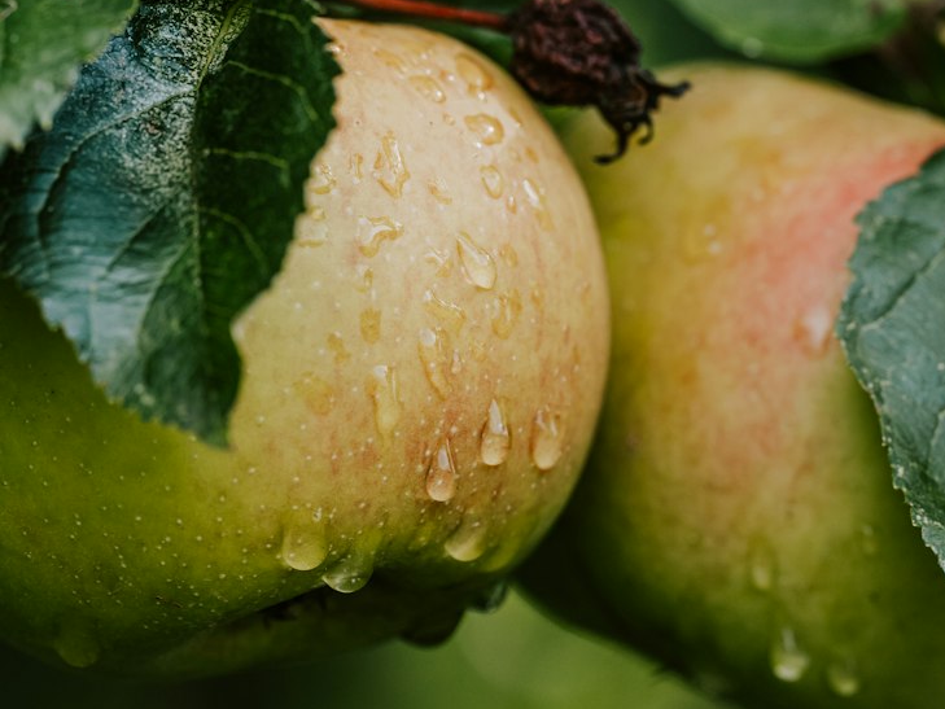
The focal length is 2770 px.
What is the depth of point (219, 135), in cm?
23.4
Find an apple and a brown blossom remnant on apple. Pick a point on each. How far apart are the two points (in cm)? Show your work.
Apple: at (768, 434), depth ≈ 29.1 cm
Brown blossom remnant on apple: at (587, 62), depth ≈ 27.9 cm
Difference in the image plane ≈ 4.2 cm
Depth difference = 29.1 - 27.9 = 1.2 cm
Straight-line distance = sqrt(difference in the image plane^2 + depth difference^2) = sqrt(4.2^2 + 1.2^2) = 4.4 cm
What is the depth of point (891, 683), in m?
0.29
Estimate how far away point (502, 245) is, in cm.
26.0
